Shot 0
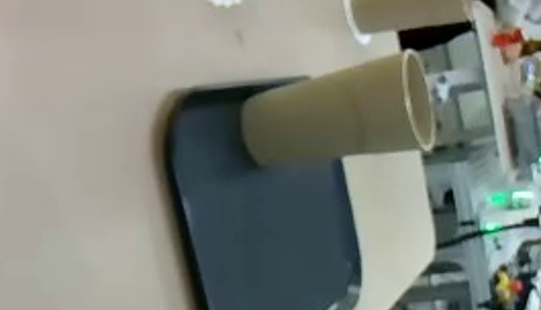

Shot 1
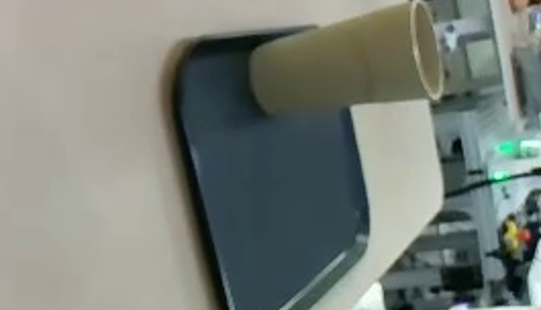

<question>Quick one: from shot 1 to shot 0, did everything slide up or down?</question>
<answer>down</answer>
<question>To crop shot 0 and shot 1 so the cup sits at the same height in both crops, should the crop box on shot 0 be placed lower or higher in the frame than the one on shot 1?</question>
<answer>lower</answer>
